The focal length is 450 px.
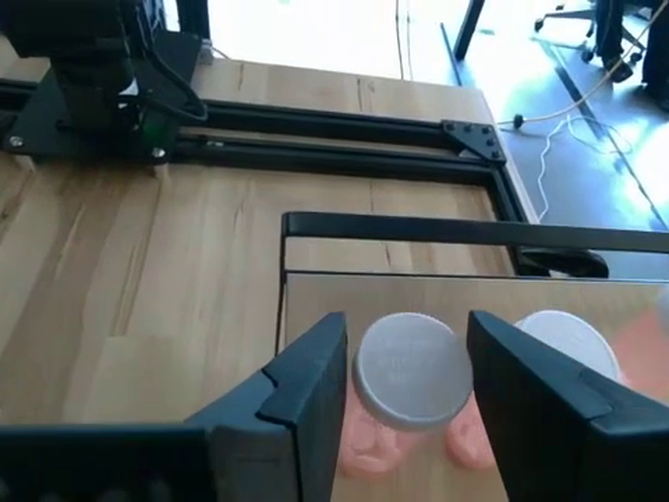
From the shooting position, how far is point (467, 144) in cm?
45.8

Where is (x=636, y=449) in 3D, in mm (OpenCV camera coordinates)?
(34, 22, 48)

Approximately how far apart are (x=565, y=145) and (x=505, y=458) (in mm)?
2240

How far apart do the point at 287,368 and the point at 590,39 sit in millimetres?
3239

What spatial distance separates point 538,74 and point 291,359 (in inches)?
107.46

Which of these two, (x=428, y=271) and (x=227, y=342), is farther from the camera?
(x=428, y=271)

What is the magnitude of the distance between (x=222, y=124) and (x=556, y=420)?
429 millimetres

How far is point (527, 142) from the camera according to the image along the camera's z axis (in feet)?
6.46

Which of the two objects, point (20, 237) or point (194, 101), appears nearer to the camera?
point (20, 237)

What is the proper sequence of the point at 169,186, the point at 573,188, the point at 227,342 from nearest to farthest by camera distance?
the point at 227,342 → the point at 169,186 → the point at 573,188

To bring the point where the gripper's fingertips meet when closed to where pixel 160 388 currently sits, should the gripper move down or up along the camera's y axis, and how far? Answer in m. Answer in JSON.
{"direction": "down", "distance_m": 0.068}

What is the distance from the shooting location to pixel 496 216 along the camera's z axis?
1.392ft

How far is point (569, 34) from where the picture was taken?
106.57 inches

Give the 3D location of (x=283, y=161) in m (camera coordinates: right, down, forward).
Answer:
(-0.046, -0.083, 0.421)

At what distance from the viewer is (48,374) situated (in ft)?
0.95

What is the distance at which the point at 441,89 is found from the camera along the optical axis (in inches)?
21.81

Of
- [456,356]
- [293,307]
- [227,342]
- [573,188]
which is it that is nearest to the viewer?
[456,356]

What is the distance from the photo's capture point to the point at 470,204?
43.2cm

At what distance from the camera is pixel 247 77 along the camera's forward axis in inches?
20.16

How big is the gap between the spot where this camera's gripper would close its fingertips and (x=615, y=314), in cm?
12.9

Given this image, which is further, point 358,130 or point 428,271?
point 358,130

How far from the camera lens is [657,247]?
17.2 cm

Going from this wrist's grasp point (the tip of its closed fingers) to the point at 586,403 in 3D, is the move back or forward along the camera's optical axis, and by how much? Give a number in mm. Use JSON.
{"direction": "back", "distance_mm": 47}

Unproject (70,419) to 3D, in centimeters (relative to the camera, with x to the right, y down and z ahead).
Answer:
(-15.4, 9.8, 27.5)

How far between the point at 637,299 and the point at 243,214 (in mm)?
295

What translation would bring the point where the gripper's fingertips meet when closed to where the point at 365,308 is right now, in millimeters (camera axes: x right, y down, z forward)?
(-7, 4, 67)

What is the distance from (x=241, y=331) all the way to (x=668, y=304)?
261 mm
